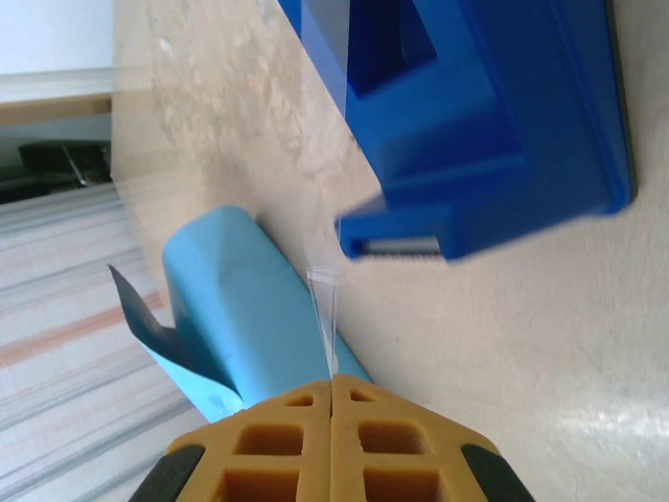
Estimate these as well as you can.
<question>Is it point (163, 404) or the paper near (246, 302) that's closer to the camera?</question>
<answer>the paper near (246, 302)</answer>
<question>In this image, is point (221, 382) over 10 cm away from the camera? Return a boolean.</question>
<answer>true</answer>
